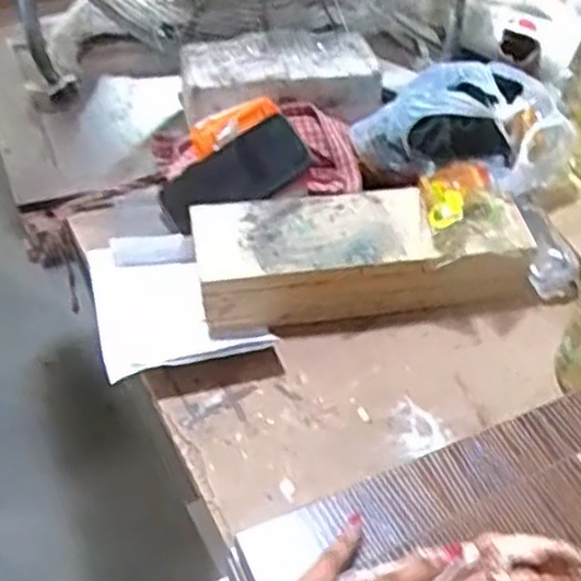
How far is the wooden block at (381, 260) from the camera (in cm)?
81.2
